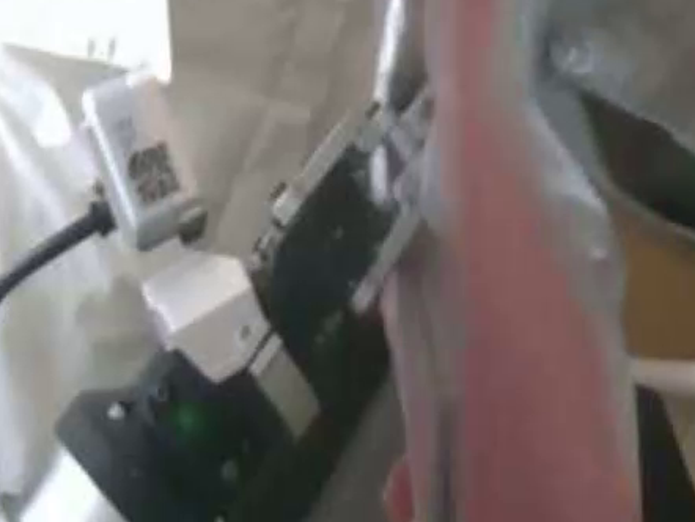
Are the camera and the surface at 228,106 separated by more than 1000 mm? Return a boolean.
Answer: false
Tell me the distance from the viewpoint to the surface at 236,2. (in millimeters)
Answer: The surface at 236,2 sits about 550 mm away.
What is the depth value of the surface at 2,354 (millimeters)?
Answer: About 494 mm from the camera.
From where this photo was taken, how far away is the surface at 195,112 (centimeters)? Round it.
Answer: Somewhere near 55 cm.
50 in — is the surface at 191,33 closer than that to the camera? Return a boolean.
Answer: true
